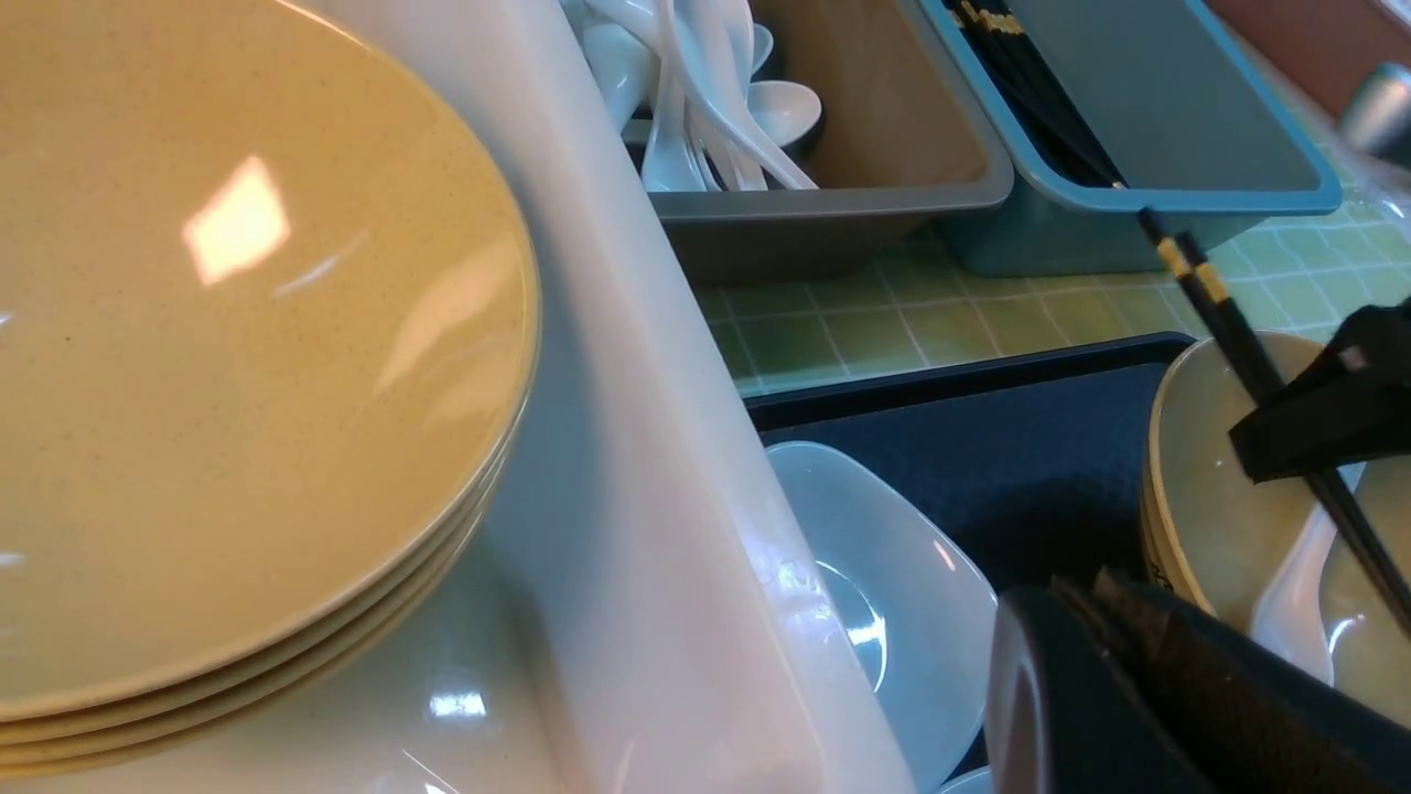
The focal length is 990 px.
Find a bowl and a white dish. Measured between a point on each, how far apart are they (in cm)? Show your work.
Bowl: pixel (1221, 522), depth ≈ 46.3 cm
White dish: pixel (913, 593), depth ≈ 39.5 cm
Gap across the image ≈ 15.8 cm
Depth gap = 46.3 - 39.5 = 6.8 cm
Straight-line distance = sqrt(gap across the image^2 + depth gap^2) = sqrt(15.8^2 + 6.8^2) = 17.2 cm
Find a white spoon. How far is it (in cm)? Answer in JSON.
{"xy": [1285, 626], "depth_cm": 44.8}
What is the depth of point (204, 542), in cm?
25.5
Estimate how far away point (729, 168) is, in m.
0.491
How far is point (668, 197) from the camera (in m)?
0.364
